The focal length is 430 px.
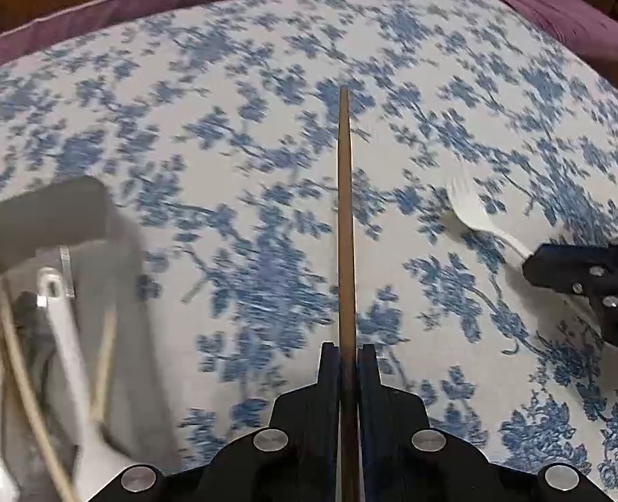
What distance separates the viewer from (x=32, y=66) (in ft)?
1.392

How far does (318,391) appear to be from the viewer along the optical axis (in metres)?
0.100

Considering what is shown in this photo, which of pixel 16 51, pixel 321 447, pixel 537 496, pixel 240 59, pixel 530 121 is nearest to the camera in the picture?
pixel 537 496

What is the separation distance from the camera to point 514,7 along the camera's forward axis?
0.746 m

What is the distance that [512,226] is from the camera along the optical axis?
264mm

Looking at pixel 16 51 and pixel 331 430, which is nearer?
pixel 331 430

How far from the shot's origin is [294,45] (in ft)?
1.352

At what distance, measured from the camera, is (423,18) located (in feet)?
1.553

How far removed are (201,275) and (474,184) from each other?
0.197m

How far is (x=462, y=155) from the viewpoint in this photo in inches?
12.06

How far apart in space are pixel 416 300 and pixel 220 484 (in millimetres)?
181

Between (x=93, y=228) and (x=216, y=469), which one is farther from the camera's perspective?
(x=93, y=228)

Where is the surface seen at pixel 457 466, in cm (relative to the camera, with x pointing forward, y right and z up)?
(7.0, 2.7, -4.1)

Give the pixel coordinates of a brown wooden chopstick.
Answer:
(345,223)

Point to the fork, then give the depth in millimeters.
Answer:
(478, 215), 268 millimeters

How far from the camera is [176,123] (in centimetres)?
33.1

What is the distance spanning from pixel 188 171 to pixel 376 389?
0.238 m

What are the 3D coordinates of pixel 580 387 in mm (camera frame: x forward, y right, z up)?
(194, 149, -77)

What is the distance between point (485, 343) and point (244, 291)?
13.6 centimetres
